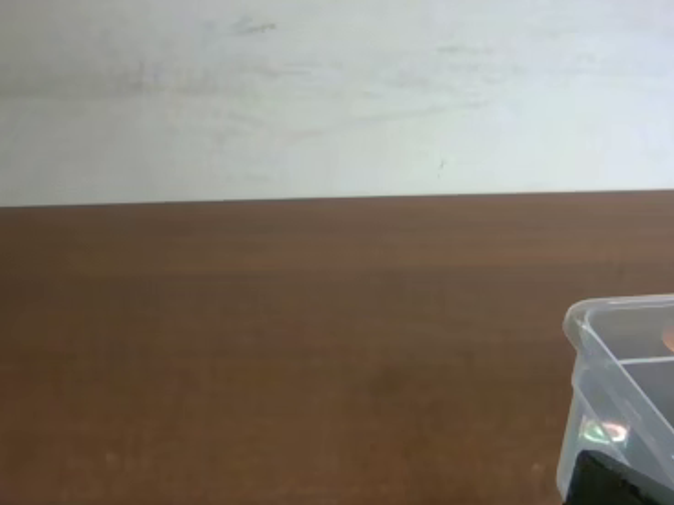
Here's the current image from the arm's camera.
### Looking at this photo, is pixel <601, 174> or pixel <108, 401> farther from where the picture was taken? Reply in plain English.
From the camera's viewpoint, the farther of pixel <601, 174> and pixel <108, 401> is pixel <601, 174>.

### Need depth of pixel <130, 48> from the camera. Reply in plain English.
The depth of pixel <130, 48> is 54cm.

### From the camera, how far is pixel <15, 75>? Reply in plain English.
Pixel <15, 75> appears at a camera distance of 55cm.

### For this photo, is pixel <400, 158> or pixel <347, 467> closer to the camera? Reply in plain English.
In the depth comparison of pixel <400, 158> and pixel <347, 467>, the closer one is pixel <347, 467>.

